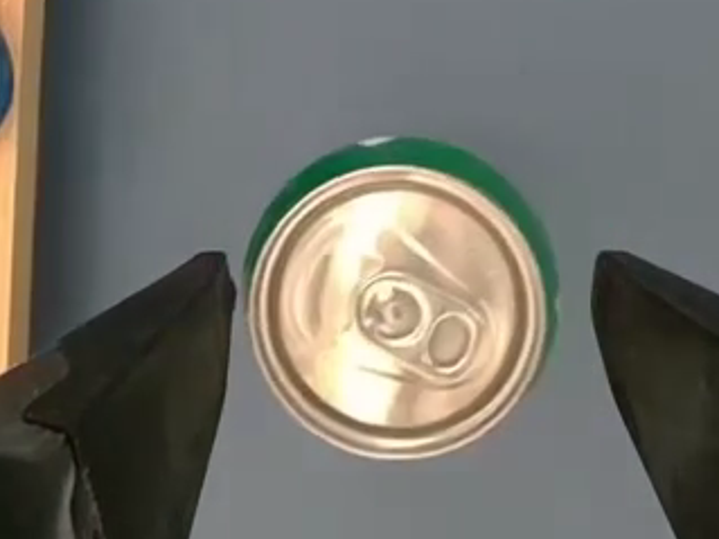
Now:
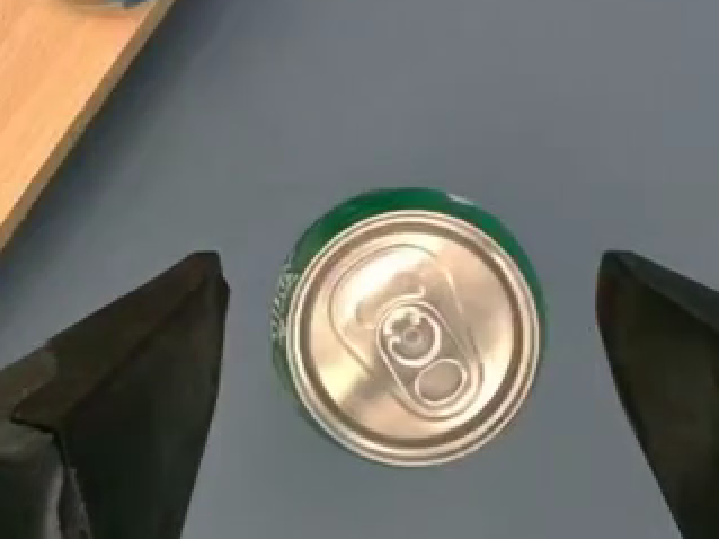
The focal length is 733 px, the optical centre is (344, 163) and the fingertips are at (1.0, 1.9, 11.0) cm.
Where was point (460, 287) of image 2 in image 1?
[447, 245]
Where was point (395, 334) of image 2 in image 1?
[378, 311]
